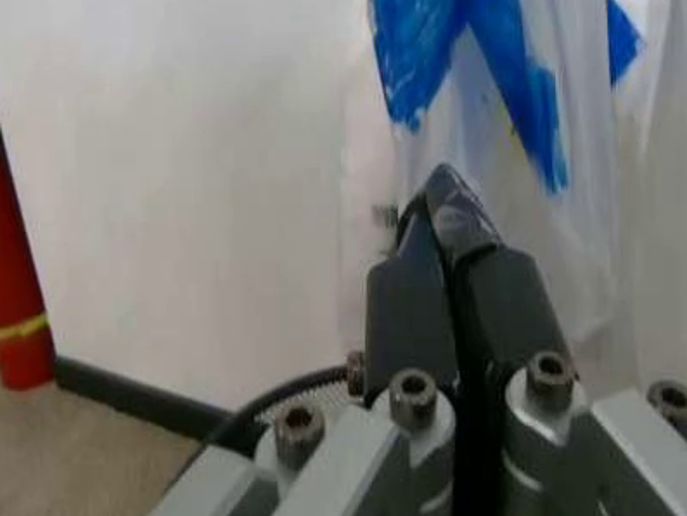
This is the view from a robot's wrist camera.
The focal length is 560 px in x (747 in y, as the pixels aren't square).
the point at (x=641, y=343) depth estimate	475 mm
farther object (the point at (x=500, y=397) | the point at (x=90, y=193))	The point at (x=90, y=193)
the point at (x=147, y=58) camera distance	686 mm
